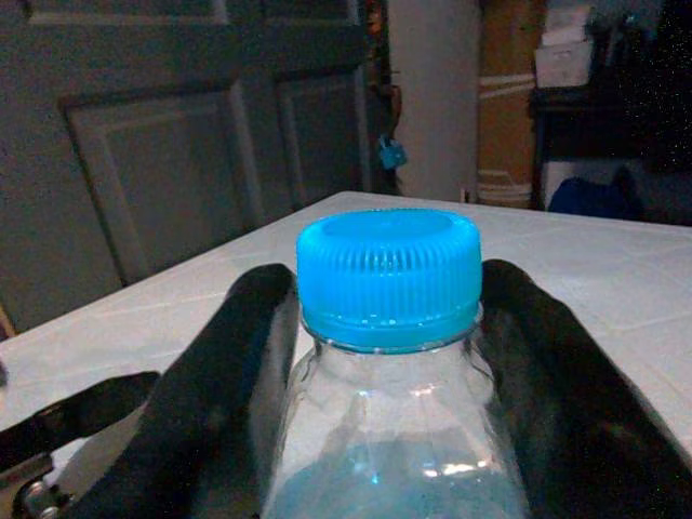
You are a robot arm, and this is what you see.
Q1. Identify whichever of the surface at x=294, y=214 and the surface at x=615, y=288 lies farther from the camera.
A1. the surface at x=294, y=214

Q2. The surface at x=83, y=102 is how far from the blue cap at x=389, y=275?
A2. 22.5 inches

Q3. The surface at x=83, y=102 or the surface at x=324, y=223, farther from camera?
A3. the surface at x=83, y=102

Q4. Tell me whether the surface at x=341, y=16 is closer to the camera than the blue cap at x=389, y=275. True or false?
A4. false

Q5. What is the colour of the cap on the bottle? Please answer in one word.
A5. Blue

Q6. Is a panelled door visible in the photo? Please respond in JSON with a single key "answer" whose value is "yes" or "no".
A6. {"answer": "yes"}

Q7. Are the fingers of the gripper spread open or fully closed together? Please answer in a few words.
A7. Open, with an object between them

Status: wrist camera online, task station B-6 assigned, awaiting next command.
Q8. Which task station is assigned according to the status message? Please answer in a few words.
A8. Station B-6

